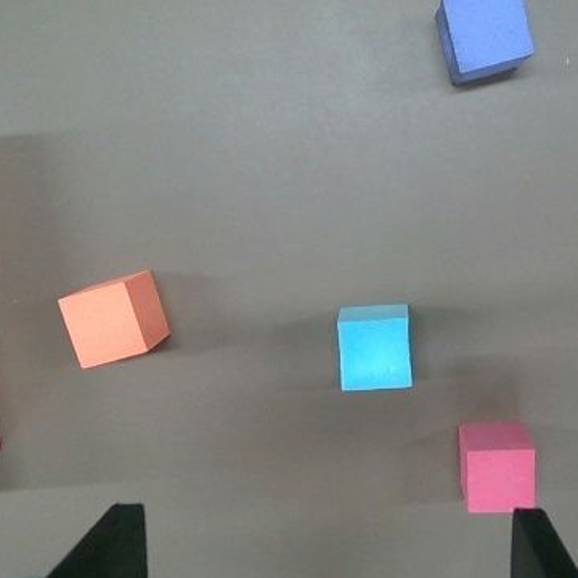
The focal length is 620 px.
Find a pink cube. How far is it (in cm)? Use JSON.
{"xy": [496, 451], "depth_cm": 52.5}
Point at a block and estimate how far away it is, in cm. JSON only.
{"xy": [482, 21], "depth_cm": 46.4}
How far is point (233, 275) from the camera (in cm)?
56.6
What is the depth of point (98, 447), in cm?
59.9
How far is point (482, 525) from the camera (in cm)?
60.6
